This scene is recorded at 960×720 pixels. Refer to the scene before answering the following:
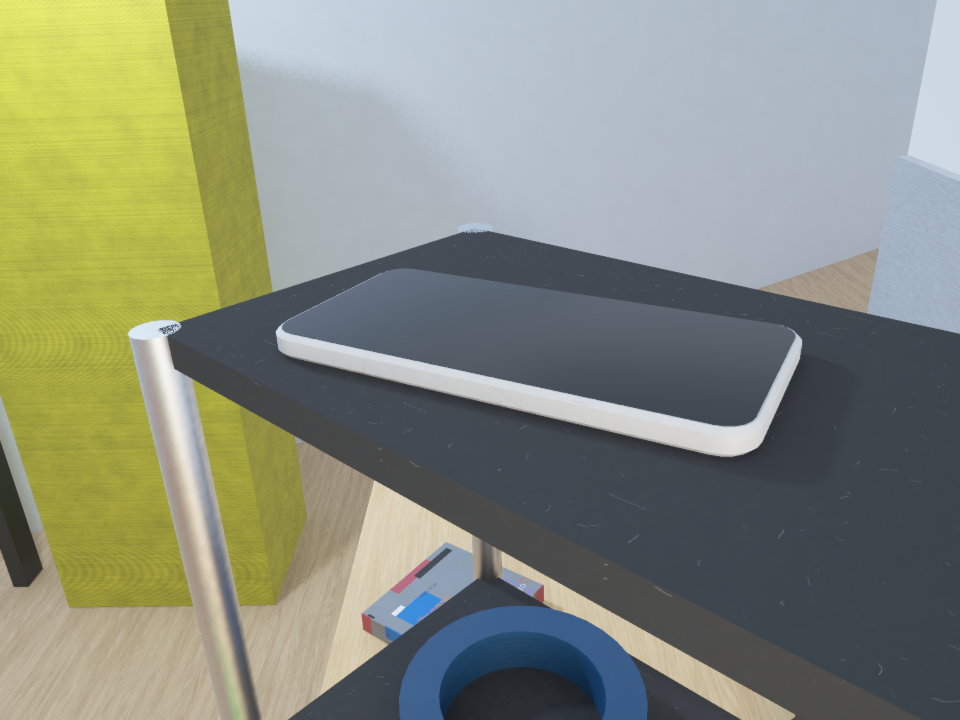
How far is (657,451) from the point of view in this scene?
0.193m

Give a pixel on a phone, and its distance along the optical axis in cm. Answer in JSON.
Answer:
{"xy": [559, 355], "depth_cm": 22.7}

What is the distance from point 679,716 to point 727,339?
22.6 centimetres

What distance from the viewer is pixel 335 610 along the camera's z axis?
6.840ft

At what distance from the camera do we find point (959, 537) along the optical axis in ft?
0.524

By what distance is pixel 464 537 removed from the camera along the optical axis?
0.863 meters

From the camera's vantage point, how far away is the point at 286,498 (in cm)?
223.6

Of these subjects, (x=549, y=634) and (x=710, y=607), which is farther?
(x=549, y=634)

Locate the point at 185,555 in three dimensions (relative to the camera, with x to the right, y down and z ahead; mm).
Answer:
(-116, 77, 310)

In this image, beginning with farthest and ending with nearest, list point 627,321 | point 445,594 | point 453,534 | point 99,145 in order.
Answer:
point 99,145 → point 453,534 → point 445,594 → point 627,321

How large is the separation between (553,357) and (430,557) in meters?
0.614

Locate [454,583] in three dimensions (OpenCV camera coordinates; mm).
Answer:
(-25, 217, 765)

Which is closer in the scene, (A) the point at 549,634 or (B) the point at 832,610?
(B) the point at 832,610

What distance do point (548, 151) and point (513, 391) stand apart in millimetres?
3008

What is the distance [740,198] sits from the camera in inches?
151.88

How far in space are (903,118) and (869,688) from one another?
5100 millimetres

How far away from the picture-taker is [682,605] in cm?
14.7

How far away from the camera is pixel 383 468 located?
204 mm
